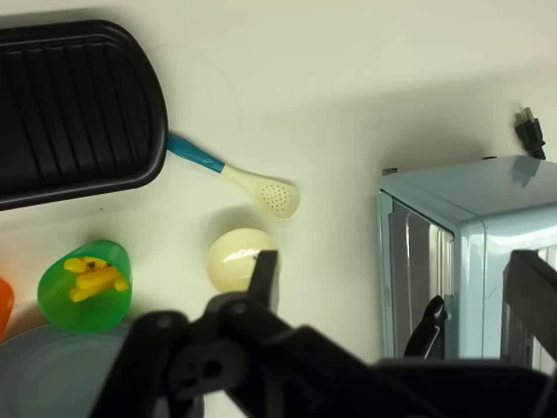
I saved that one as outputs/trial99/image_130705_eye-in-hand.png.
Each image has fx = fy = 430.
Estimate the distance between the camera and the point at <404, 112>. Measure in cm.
46.8
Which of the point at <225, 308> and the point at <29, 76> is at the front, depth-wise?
point at <225, 308>
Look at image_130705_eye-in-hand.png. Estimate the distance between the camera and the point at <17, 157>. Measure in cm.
41.6
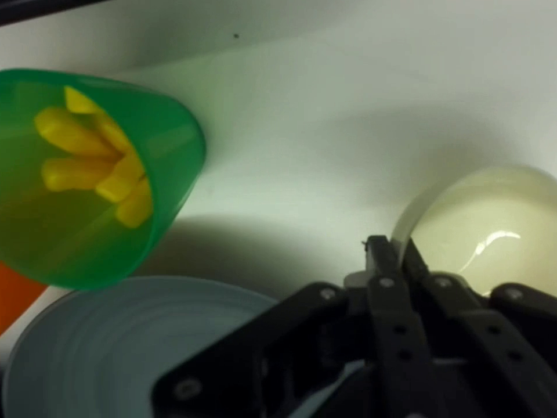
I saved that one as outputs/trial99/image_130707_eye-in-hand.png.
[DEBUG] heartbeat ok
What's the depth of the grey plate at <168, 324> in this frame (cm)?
25.9
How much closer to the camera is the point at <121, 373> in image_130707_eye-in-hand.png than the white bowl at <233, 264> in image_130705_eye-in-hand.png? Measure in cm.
19.6
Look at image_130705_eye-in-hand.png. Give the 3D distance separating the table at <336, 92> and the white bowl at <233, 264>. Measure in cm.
21.9
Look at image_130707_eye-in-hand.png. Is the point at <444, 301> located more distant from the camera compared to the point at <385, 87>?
No
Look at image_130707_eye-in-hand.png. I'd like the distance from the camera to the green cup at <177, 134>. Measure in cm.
16.6
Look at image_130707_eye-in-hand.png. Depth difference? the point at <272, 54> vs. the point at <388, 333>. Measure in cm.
8.7
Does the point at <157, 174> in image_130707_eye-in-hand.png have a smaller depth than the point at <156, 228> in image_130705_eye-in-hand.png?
Yes
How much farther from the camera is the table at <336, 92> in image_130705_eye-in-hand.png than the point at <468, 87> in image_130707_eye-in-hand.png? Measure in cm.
27.9
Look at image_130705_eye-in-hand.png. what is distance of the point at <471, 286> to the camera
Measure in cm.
30.2
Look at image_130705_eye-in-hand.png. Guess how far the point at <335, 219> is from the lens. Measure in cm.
49.5
